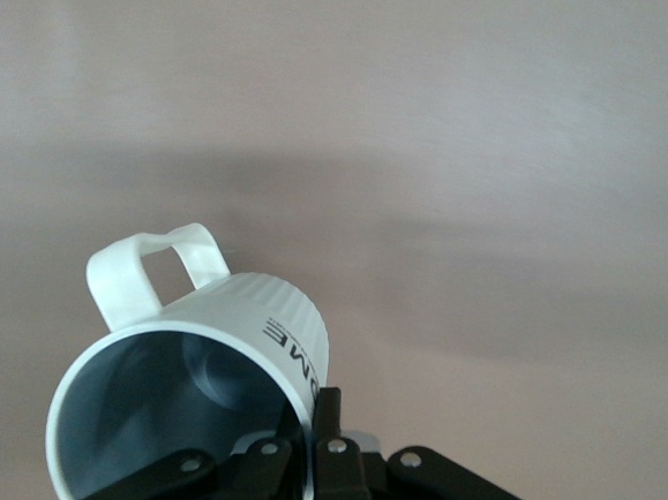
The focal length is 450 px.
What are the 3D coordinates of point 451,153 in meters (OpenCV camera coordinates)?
(0.084, -0.069, 0.316)

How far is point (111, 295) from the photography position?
6.08 inches

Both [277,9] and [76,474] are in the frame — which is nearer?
[76,474]

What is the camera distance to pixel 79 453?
6.00 inches

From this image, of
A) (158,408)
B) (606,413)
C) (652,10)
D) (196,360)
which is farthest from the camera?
(606,413)

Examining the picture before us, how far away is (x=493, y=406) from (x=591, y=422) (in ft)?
0.26

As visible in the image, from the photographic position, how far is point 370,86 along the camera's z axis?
1.021 ft

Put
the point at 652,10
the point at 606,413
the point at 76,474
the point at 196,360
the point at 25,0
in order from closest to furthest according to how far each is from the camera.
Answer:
the point at 76,474
the point at 196,360
the point at 652,10
the point at 25,0
the point at 606,413

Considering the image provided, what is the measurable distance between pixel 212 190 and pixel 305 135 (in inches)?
3.23

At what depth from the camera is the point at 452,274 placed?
0.34m

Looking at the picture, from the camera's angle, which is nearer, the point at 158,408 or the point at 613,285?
the point at 158,408

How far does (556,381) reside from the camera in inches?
13.70

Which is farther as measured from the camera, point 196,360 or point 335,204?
point 335,204

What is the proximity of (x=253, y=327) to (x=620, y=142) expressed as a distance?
29.3 centimetres

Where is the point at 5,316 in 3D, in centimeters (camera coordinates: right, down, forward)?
(-27.9, 5.6, 38.2)

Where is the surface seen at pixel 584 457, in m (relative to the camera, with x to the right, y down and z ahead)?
(0.206, 0.172, 0.361)

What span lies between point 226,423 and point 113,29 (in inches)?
11.19

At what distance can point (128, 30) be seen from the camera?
0.32 m

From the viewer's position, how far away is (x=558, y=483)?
14.51 inches

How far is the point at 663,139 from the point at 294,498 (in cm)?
33.0

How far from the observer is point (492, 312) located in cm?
34.0

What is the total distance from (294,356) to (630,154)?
28.8 cm

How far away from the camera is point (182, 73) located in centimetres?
32.1
